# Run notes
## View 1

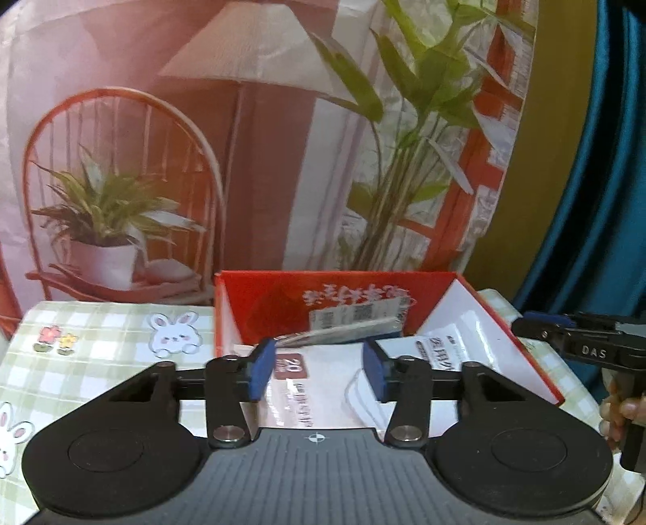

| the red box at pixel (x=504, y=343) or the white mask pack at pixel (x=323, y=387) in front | The white mask pack |
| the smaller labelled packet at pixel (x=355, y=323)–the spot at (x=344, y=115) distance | 29.6cm |
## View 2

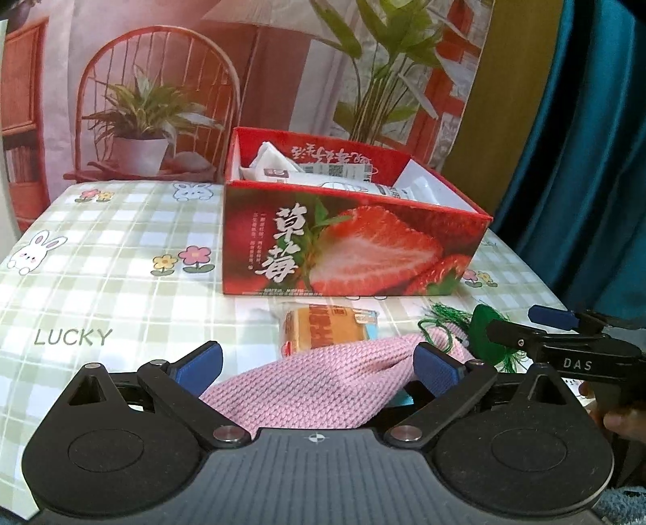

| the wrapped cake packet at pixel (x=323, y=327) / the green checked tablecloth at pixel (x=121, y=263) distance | 25.0cm |
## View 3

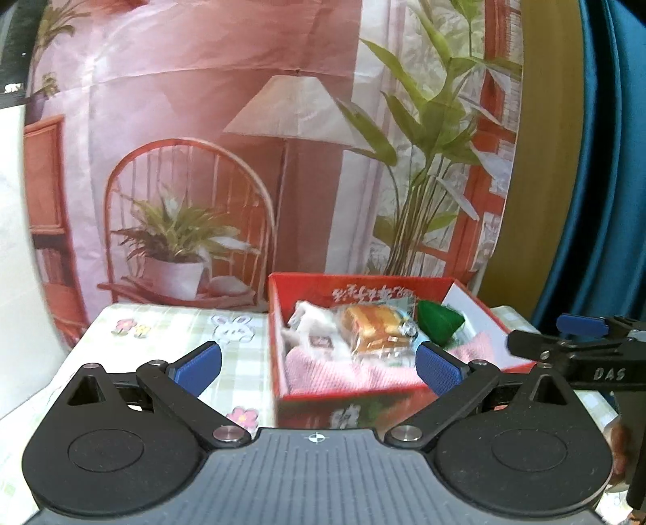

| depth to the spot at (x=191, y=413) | 6.5cm |
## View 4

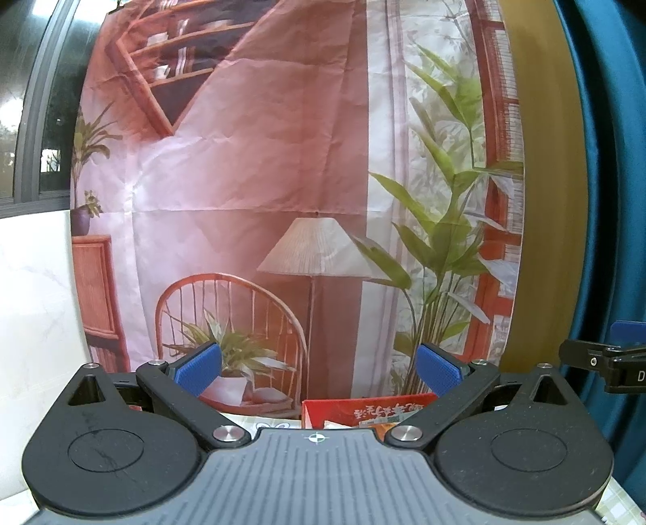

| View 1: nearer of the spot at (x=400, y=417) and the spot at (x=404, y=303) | The spot at (x=400, y=417) |
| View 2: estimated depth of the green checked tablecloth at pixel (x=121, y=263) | 29.5cm |
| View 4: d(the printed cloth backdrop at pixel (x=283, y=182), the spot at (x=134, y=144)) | 45.4cm |
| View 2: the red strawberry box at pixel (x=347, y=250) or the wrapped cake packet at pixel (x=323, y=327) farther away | The red strawberry box |
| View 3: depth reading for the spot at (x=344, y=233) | 61.8cm |
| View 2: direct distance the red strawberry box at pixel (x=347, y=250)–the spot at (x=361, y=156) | 24.6cm |
